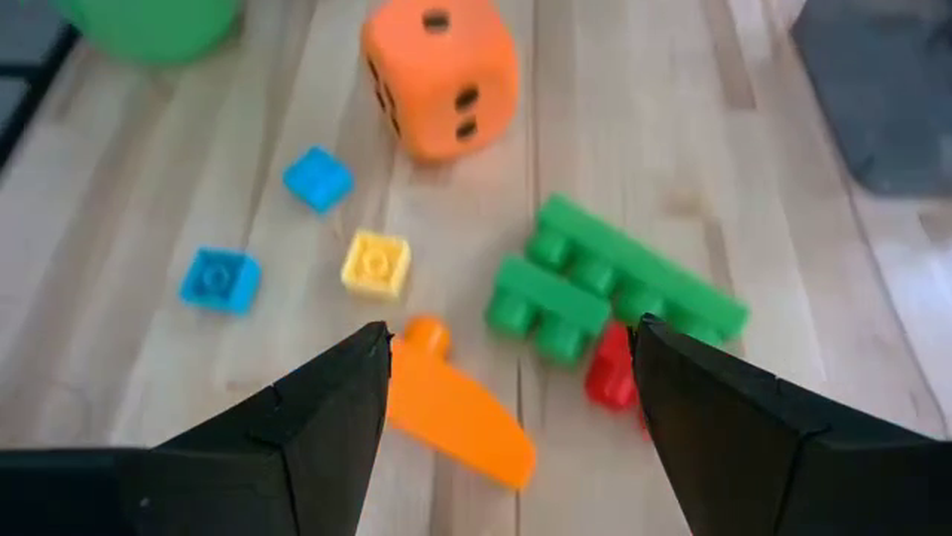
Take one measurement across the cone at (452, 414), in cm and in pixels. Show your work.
True size ≈ 4.0 cm
Opposite edges: (419, 440), (487, 388)
Size in the image = √((487 - 419)² + (440 - 388)²) = 86 px
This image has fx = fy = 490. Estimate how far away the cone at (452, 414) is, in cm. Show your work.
Depth = focal length · true size / size in the image = 490 · 4.0 / 86 = 22.8 cm
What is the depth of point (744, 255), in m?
0.30
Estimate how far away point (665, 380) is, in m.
0.09
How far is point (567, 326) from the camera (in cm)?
25.8
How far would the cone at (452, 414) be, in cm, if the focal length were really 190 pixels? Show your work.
Depth = focal length · true size / size in the image = 190 · 4.0 / 86 = 8.8 cm
